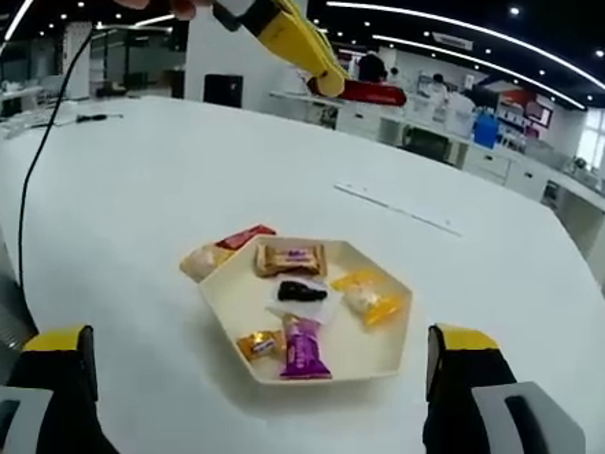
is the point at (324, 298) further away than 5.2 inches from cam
yes
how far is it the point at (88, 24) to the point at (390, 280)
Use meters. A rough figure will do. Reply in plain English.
In the real scene, the point at (88, 24) and the point at (390, 280) are separated by 6.76 meters, point to point.
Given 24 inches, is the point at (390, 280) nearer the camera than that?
yes
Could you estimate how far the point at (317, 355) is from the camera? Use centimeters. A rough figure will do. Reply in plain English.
The z-distance from the camera to the point at (317, 355) is 22 centimeters.
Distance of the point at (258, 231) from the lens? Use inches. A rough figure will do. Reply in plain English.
The distance between the lens and the point at (258, 231) is 15 inches.
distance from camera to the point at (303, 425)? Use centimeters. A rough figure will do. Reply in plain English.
The point at (303, 425) has a depth from the camera of 19 centimeters.
